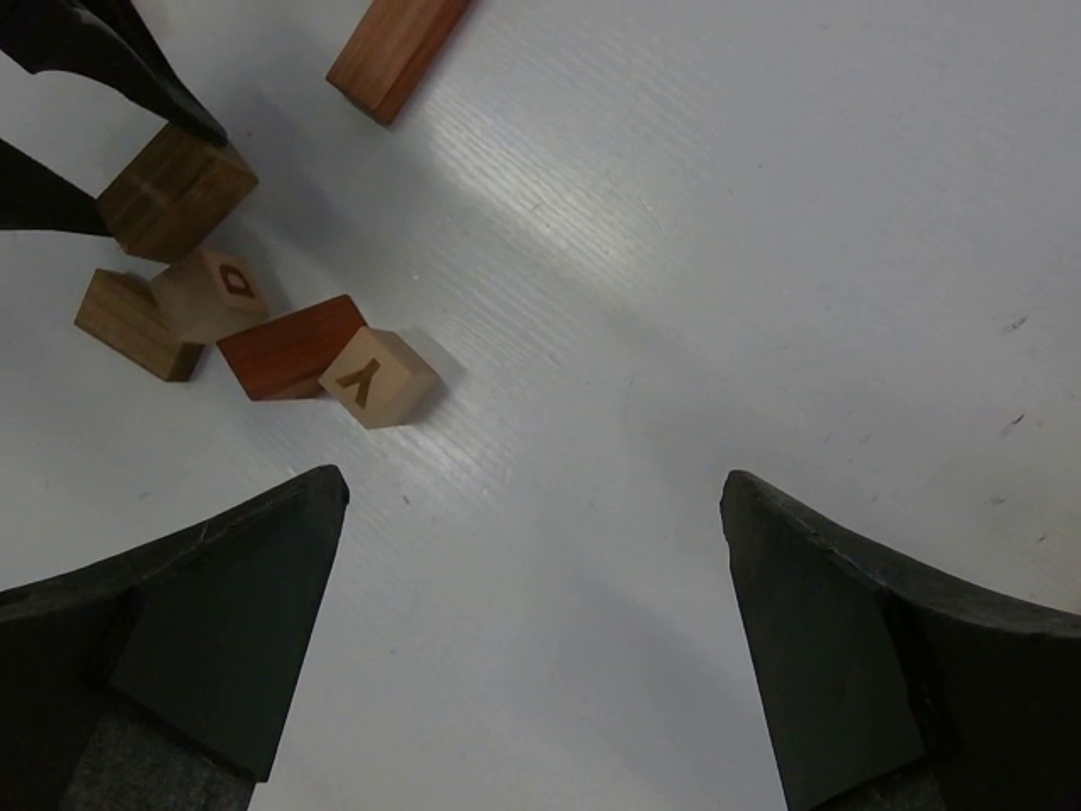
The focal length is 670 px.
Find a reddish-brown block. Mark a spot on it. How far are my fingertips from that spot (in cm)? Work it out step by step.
Where the fingertips would meet: at (530, 484), depth ≈ 14.9 cm
Reddish-brown block: at (279, 359), depth ≈ 27.1 cm
Forward = object depth - fingertip depth = 27.1 - 14.9 = 12.2 cm
Right of the fingertips ≈ -10.7 cm
Down from the fingertips ≈ -3.6 cm
Distance = √(forward² + right² + down²) = √(12.2² + (-10.7)² + (-3.6)²) = 16.6 cm
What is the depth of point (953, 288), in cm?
24.5
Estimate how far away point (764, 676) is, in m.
0.120
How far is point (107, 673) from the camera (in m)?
0.073
